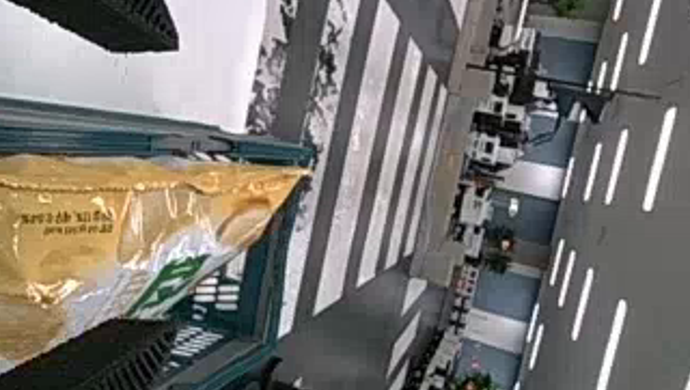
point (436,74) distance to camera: 5.29 metres
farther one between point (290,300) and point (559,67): Point (559,67)
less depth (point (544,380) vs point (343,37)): Point (343,37)
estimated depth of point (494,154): 8.98 metres
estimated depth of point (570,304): 8.87 metres
